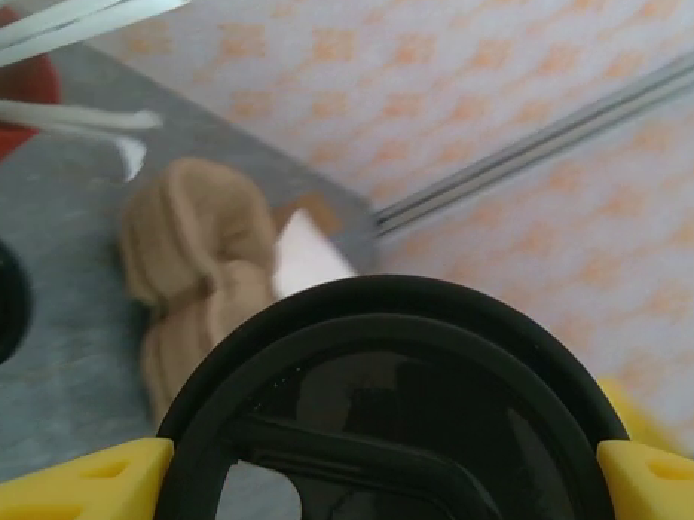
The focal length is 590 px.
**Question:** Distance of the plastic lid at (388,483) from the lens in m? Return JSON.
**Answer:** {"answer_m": 0.089}

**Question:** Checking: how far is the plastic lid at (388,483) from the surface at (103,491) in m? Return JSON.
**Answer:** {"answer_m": 0.040}

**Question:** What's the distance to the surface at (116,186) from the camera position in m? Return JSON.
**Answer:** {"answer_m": 0.526}

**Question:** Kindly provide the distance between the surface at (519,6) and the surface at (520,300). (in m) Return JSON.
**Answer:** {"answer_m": 0.386}

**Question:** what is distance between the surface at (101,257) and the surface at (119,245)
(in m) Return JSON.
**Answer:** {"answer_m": 0.022}

